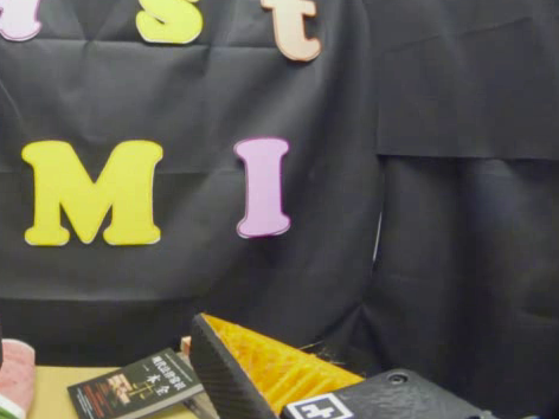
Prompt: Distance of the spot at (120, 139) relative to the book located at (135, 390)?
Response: 69.7 cm.

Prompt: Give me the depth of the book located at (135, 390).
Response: 67.6 cm.

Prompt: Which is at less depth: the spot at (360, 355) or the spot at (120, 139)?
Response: The spot at (120, 139).

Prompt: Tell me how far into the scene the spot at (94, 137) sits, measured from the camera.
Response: 85.2 cm.

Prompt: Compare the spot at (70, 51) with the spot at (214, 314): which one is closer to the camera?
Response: The spot at (70, 51).

